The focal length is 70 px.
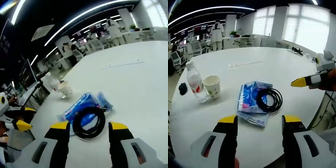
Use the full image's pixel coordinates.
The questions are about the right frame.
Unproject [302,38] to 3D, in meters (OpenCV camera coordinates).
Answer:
(1.627, -1.558, 1.684)

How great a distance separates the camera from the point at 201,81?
0.237 m

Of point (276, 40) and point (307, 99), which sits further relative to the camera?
point (276, 40)

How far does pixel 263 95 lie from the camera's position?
12.07 inches

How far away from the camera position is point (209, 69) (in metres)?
0.486

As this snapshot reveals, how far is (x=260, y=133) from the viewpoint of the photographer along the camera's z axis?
0.651ft

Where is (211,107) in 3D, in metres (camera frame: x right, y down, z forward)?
(-0.164, 0.094, 0.258)

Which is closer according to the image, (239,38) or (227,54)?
(227,54)

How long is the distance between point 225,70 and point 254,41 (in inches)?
125.39

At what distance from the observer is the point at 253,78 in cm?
42.7

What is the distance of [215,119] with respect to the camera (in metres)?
0.222

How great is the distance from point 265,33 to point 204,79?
13.019 ft

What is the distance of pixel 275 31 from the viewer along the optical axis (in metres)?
2.561

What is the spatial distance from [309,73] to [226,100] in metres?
0.764

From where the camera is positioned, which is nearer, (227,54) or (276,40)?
(227,54)

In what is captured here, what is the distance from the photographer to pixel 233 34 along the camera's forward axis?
2.979 metres

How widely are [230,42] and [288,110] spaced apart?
10.740 ft
